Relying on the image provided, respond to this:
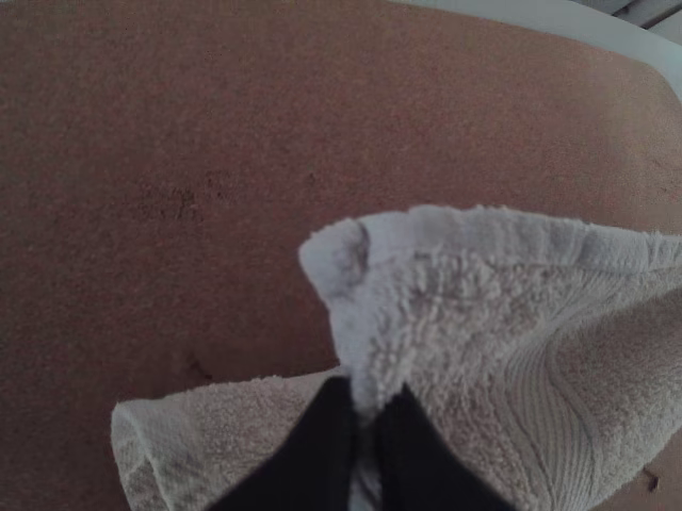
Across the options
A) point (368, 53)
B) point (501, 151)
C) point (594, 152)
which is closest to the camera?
point (368, 53)

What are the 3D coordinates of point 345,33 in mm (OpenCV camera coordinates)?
(-12, -125, 294)

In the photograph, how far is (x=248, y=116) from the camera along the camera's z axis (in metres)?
0.25

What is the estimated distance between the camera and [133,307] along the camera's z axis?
20.1cm

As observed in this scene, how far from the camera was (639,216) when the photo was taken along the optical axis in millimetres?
398

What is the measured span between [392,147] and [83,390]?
0.607 feet

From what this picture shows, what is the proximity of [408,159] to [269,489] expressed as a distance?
0.23 metres

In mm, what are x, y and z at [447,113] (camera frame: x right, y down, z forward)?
(44, -85, 315)

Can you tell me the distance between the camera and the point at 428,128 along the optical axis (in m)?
0.30

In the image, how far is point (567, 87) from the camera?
0.39m

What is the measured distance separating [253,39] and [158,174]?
0.292ft

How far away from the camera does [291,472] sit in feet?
0.26

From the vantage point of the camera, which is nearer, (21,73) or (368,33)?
(21,73)

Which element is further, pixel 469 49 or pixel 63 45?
pixel 469 49

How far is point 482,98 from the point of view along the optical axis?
1.099 ft

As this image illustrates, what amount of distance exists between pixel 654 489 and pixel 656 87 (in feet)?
1.25

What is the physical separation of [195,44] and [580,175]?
25.7 cm

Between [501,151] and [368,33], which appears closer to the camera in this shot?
[368,33]

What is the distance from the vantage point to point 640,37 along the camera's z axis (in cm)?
51.9

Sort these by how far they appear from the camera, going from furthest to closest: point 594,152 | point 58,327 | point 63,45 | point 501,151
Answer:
point 594,152 → point 501,151 → point 63,45 → point 58,327

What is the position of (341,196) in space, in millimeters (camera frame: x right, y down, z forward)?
(-12, -31, 262)

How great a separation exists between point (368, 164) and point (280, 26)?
3.39 inches

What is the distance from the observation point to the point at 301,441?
87 millimetres
